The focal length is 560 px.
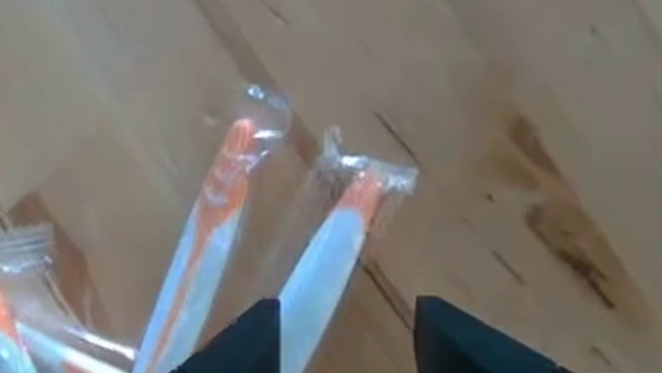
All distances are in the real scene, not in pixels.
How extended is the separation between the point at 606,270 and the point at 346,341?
0.064 m

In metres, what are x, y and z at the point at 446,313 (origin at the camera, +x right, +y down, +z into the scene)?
(0.020, 0.022, 0.095)

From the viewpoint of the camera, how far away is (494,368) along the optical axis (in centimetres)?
7.4

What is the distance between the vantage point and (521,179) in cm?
13.3

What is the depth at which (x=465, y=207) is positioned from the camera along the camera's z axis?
13.5 centimetres

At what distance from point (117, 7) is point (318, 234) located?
80mm

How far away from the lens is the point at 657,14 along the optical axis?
12.6 cm

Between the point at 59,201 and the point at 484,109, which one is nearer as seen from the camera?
the point at 484,109

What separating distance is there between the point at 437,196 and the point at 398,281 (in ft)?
0.076

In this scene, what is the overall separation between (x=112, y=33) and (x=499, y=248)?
0.114 m

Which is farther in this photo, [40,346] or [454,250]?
[40,346]

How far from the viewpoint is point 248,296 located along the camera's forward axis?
0.478 feet

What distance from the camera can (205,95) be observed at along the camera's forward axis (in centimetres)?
14.4

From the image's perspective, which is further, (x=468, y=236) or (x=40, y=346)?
(x=40, y=346)

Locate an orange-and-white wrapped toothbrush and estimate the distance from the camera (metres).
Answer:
(318,272), 0.136 metres

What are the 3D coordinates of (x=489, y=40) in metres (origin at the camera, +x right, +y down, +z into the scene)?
(0.036, -0.033, 0.132)

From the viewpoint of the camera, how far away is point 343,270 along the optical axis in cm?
13.7

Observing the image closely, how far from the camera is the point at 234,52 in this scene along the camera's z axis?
0.142 meters
